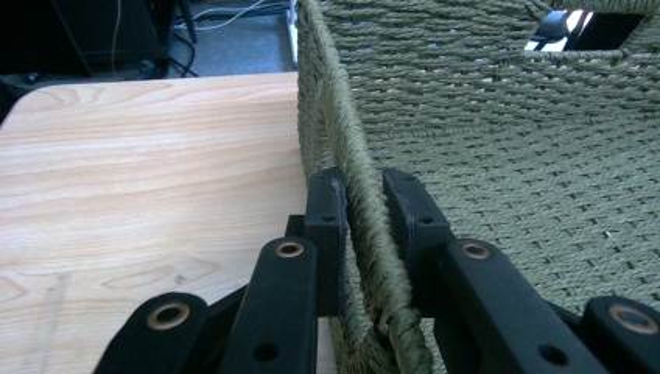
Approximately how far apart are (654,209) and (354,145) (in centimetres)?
24.1

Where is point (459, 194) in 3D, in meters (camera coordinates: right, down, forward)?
(0.087, 0.005, 0.223)

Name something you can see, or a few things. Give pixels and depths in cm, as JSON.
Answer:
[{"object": "clamp point", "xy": [361, 212], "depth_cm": 8.9}]

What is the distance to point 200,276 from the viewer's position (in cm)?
18.7

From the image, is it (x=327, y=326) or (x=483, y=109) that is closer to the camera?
(x=327, y=326)

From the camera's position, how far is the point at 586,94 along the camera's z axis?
0.265 m

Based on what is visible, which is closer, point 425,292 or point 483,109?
point 425,292

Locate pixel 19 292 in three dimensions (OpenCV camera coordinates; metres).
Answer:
(-0.163, 0.056, 0.176)

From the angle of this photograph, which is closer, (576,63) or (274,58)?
(576,63)

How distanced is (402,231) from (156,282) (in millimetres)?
158

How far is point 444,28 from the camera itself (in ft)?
0.665

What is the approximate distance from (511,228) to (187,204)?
20.5 cm

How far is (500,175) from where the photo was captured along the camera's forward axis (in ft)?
0.766

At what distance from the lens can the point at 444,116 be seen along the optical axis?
0.254 metres

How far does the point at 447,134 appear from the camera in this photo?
0.258m

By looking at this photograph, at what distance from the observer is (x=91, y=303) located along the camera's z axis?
17.5cm

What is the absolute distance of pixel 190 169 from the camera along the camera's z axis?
23.7 centimetres

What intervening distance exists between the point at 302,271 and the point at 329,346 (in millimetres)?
118
